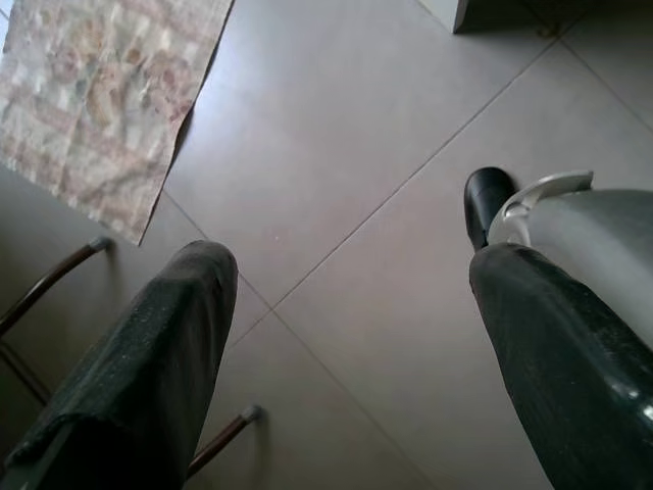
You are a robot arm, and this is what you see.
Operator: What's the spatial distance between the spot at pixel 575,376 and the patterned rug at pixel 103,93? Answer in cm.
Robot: It comes to 83.4 cm.
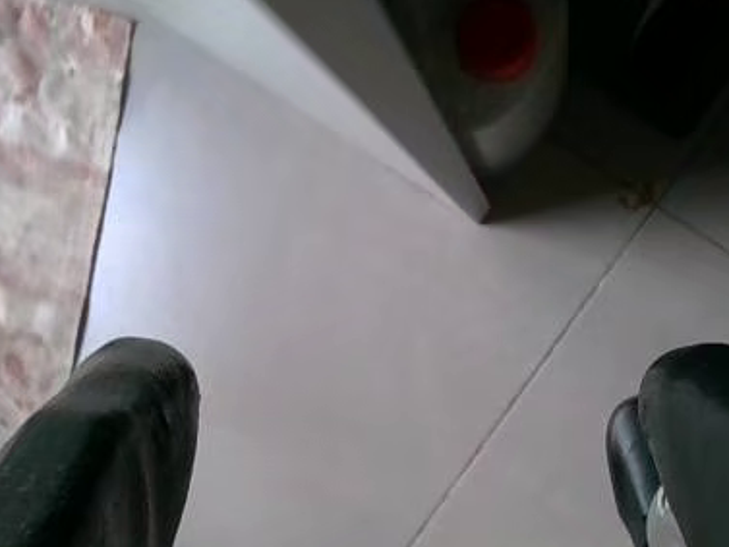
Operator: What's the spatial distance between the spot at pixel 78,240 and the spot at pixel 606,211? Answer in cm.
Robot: It comes to 46.4 cm.
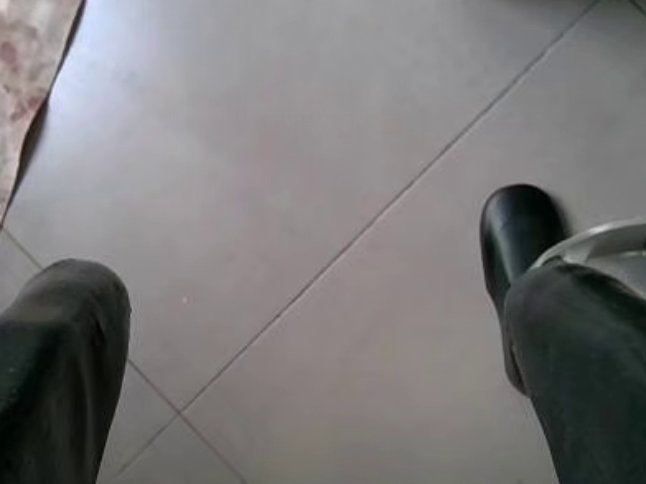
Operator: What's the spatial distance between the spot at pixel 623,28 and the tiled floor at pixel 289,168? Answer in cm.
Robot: It comes to 31.7 cm.
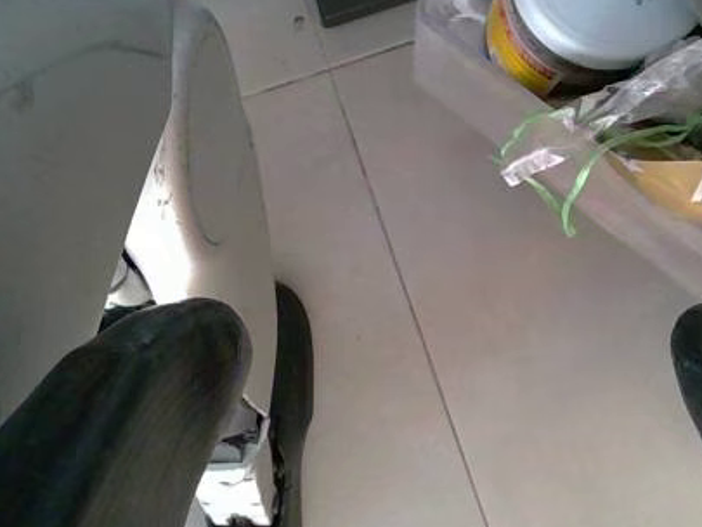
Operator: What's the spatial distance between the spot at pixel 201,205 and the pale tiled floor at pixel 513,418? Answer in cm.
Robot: It comes to 38.7 cm.
